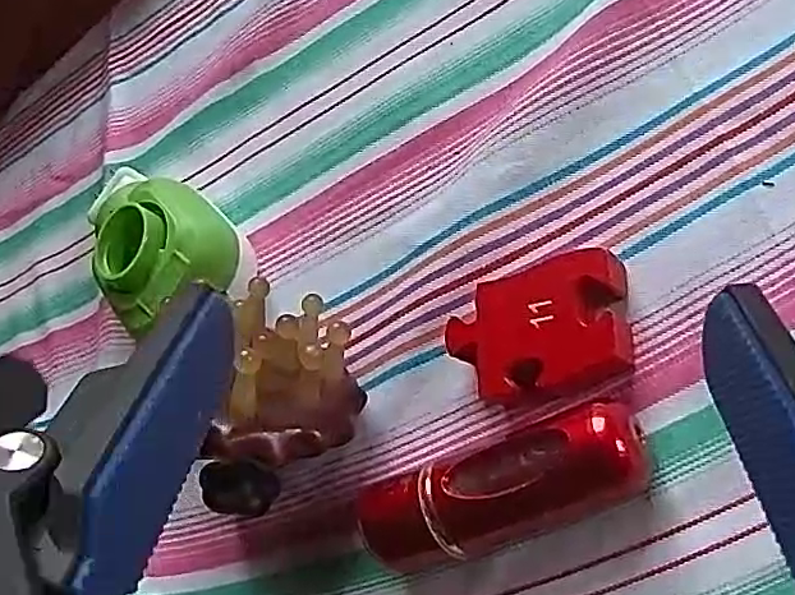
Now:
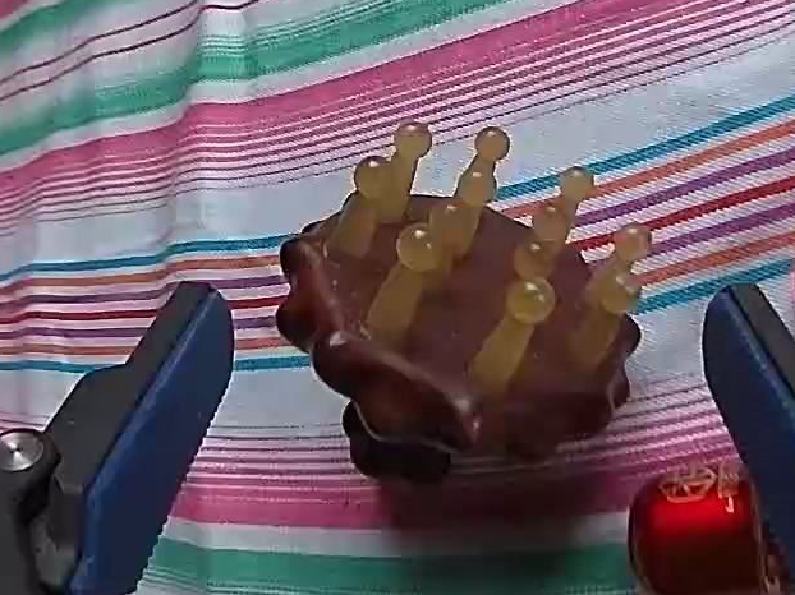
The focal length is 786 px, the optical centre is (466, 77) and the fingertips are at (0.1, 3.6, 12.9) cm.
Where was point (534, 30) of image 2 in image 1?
[301, 214]
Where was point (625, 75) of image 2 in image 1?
[355, 234]
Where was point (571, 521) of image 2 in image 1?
[350, 533]
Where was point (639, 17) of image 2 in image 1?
[361, 193]
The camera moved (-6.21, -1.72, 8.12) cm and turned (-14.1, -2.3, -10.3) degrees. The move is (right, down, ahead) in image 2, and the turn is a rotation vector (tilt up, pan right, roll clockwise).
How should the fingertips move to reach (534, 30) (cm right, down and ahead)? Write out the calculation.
Match in image 1: (301, 214)
Lens distortion: small
Without the rotation = (301, 214) rotated by (14.1, 2.3, 10.3) degrees = (331, -9)
Shift in x = 331 − 534 = -203 px
Pixels from centre = 331 − 466 = -135 px
Depth = (focal length × move right − pixels from centre × move ahead) / shift = (786 × (-6.21) − (-135) × 8.12) / (-203) = (-4881.06 − (-1096.2)) / (-203) = -3784.86 / (-203) = 18.6 cm
Right of the camera = (x − centre x) × depth / focal length = (534 − 466) × 18.6 / 786 = 1.6 cm
Down from the camera = (y − centre y) × depth / focal length = (30 − 77) × 18.6 / 786 = -1.1 cm
Offset = (right, down, depth) − fingertips = (1.6, -1.1, 18.6) − (0.1, 3.6, 12.9) = (1.5, -4.7, 5.7) cm
Between the fingers? no
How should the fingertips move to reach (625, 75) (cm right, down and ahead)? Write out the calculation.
Match in image 1: (355, 234)
Lens distortion: small
Without the rotation = (355, 234) rotated by (14.1, 2.3, 10.3) degrees = (380, 20)
Shift in x = 380 − 625 = -245 px
Pixels from centre = 380 − 466 = -86 px
Depth = (focal length × move right − pixels from centre × move ahead) / shift = (786 × (-6.21) − (-86) × 8.12) / (-245) = (-4881.06 − (-698.32)) / (-245) = -4182.74 / (-245) = 17.1 cm
Right of the camera = (x − centre x) × depth / focal length = (625 − 466) × 17.1 / 786 = 3.5 cm
Down from the camera = (y − centre y) × depth / focal length = (75 − 77) × 17.1 / 786 = 0.0 cm
Offset = (right, down, depth) − fingertips = (3.5, 0.0, 17.1) − (0.1, 3.6, 12.9) = (3.4, -3.6, 4.2) cm
Between the fingers? no
